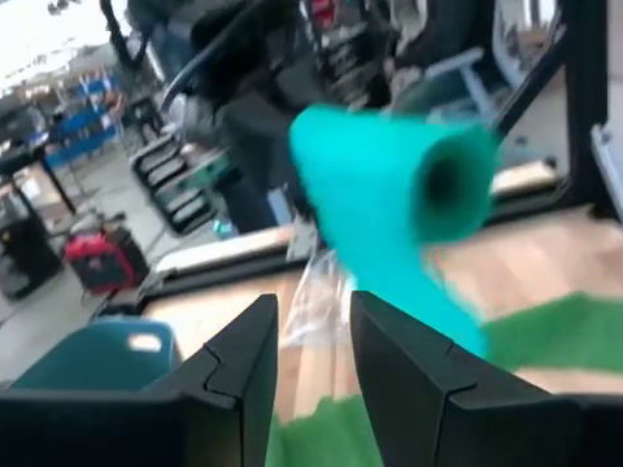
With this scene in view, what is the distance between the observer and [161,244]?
118.46 inches

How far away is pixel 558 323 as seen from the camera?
43.3cm

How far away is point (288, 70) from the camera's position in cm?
24.7

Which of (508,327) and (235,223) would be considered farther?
(235,223)

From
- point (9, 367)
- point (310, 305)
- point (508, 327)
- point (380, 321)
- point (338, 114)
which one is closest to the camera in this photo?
point (380, 321)

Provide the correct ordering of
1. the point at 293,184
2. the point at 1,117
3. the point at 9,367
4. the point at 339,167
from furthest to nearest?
the point at 1,117
the point at 9,367
the point at 293,184
the point at 339,167

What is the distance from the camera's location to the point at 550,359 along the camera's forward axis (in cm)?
40.8

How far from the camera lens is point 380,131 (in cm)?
14.9

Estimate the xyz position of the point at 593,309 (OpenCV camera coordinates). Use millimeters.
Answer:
(282, 76, 442)

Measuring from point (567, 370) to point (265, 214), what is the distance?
6.890ft

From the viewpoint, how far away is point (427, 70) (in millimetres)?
2109

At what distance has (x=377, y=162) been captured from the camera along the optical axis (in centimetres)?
14.5

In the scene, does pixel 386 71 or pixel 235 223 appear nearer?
pixel 386 71

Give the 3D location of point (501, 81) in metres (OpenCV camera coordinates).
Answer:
(0.914, -0.737, 2.104)

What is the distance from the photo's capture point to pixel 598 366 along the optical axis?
0.390 metres

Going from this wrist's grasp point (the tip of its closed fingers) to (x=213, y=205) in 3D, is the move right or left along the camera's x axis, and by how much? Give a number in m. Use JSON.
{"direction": "left", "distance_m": 0.063}

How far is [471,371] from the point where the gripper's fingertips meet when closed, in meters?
0.050

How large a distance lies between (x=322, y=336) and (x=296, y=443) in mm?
146

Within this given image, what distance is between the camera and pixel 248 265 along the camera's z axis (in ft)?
2.398

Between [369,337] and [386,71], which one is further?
[386,71]

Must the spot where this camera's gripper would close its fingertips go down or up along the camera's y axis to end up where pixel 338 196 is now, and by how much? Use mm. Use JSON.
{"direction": "up", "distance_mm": 35}

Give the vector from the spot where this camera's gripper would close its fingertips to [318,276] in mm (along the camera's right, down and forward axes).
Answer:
(8, 43, 506)

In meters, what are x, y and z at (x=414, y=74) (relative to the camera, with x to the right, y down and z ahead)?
(0.516, -0.803, 2.169)

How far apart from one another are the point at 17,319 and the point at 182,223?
10.603 feet

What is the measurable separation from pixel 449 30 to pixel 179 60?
205.6 cm

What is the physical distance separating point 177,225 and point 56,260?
3.703 meters

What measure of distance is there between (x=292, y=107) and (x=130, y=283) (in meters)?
2.591
